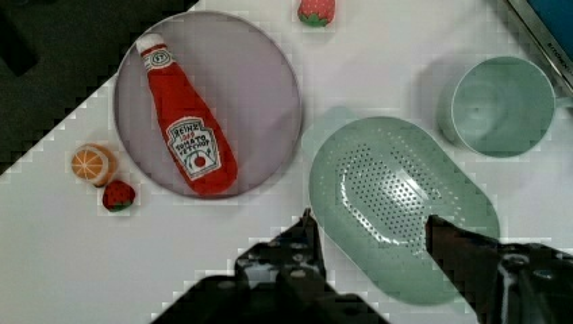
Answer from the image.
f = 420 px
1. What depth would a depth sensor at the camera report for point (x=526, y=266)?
about 0.12 meters
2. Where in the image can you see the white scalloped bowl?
not visible
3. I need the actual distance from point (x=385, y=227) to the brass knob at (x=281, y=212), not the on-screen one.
brass knob not visible
